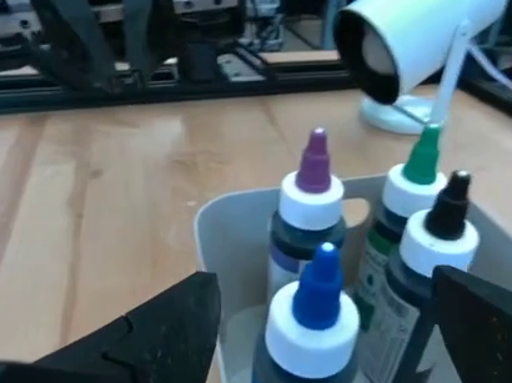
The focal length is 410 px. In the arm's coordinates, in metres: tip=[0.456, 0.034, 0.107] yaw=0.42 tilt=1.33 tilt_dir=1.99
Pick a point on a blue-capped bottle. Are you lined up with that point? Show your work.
Blue-capped bottle: at (305, 363)
Where the gripper would land if it went straight down: (328, 280)
Gap right in the image ≈ -0.006 m
Gap up in the image ≈ -0.008 m
Image right, in the arm's axes = (cos(yaw), sin(yaw)) = (cos(0.42), sin(0.42)) = (0.913, 0.408)
Image up, in the arm's axes = (-sin(yaw), cos(yaw)) = (-0.408, 0.913)
Move = gap right × image right + gap up × image up = -0.006 × (0.913, 0.408) + (-0.008) × (-0.408, 0.913) = (-0.002, -0.010) m
Target = tip + move = (0.456, 0.034) + (-0.002, -0.010) = (0.454, 0.024) m
Length of the move = √((-0.002)² + (-0.010)²) = 0.010 m
Lined up (within 0.02 m)? 0.010 < 0.02, so yes
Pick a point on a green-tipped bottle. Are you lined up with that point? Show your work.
Green-tipped bottle: at (416, 182)
Where the gripper would land if it went straight down: (328, 280)
Gap right in the image ≈ 0.045 m
Gap up in the image ≈ 0.074 m
Image right, in the arm's axes = (cos(yaw), sin(yaw)) = (cos(0.42), sin(0.42)) = (0.913, 0.408)
Image up, in the arm's axes = (-sin(yaw), cos(yaw)) = (-0.408, 0.913)
Move = gap right × image right + gap up × image up = 0.045 × (0.913, 0.408) + 0.074 × (-0.408, 0.913) = (0.011, 0.086) m
Target = tip + move = (0.456, 0.034) + (0.011, 0.086) = (0.467, 0.120) m
Length of the move = √(0.011² + 0.086²) = 0.087 m
Lined up (within 0.02 m)? 0.087 ≥ 0.02, so no
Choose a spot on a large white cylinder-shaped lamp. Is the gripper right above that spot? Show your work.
Large white cylinder-shaped lamp: at (407, 28)
Where the gripper would land if it went straight down: (328, 280)
Gap right in the image ≈ 0.098 m
Gap up in the image ≈ 0.327 m
Image right, in the arm's axes = (cos(yaw), sin(yaw)) = (cos(0.42), sin(0.42)) = (0.913, 0.408)
Image up, in the arm's axes = (-sin(yaw), cos(yaw)) = (-0.408, 0.913)
Move = gap right × image right + gap up × image up = 0.098 × (0.913, 0.408) + 0.327 × (-0.408, 0.913) = (-0.044, 0.339) m
Target = tip + move = (0.456, 0.034) + (-0.044, 0.339) = (0.412, 0.373) m
Length of the move = √((-0.044)² + 0.339²) = 0.342 m
Lined up (within 0.02 m)? 0.342 ≥ 0.02, so no
